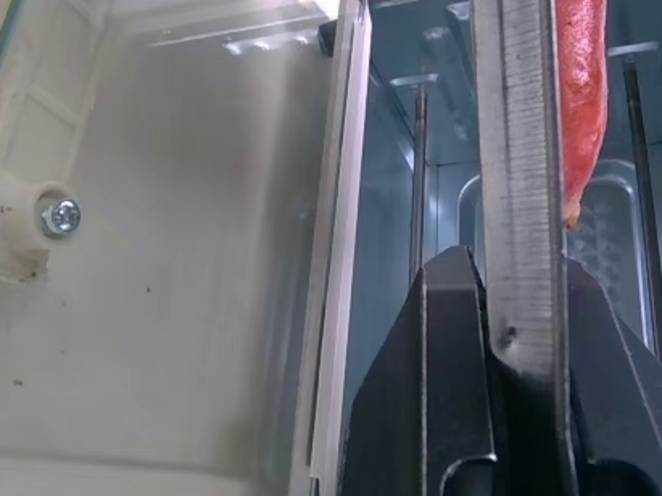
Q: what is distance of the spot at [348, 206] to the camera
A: ~9.4 in
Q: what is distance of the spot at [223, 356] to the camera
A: ~10.1 in
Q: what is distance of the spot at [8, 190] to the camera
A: ~6.7 in
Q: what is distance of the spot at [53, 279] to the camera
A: ~7.2 in
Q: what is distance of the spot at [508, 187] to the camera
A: ~2.4 in
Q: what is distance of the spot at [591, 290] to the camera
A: ~2.7 in
